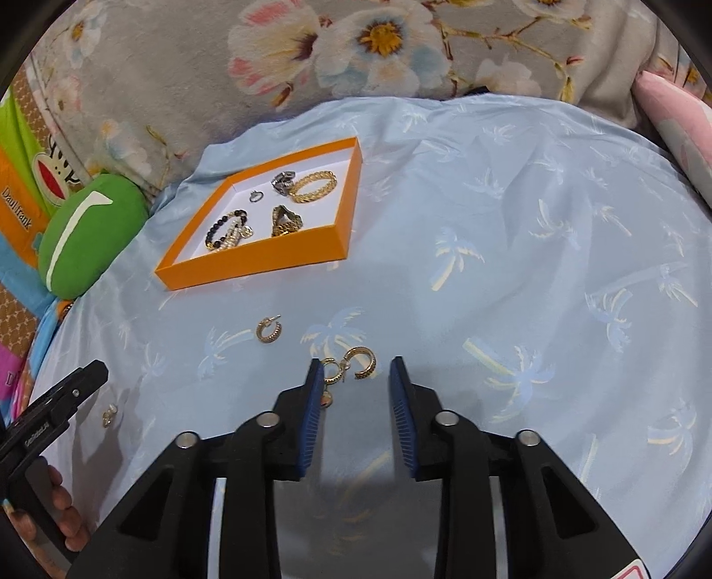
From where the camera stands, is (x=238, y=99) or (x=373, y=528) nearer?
(x=373, y=528)

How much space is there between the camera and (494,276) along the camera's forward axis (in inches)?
6.17

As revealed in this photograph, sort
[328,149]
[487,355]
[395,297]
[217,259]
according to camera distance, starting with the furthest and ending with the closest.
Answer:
[328,149] > [217,259] > [395,297] > [487,355]

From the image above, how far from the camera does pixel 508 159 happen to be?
0.230 meters

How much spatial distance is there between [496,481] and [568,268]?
0.443 ft

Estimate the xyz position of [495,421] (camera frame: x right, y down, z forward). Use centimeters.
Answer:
(6.2, 5.4, 10.4)

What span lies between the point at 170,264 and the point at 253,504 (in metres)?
0.287

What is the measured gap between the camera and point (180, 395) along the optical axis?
156 mm

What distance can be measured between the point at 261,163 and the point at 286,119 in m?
0.122

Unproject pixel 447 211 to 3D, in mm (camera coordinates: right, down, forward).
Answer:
(73, -72, 210)

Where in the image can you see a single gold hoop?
(269, 331)

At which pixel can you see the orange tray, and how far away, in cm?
[249, 267], 21.8 cm

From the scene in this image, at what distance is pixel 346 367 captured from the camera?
144 millimetres

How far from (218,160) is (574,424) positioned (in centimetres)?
57.0

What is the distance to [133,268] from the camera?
0.334 meters

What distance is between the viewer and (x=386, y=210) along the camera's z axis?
0.749 ft

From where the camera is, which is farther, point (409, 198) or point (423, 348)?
point (409, 198)

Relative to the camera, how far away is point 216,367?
16.6cm

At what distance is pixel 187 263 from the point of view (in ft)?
0.718
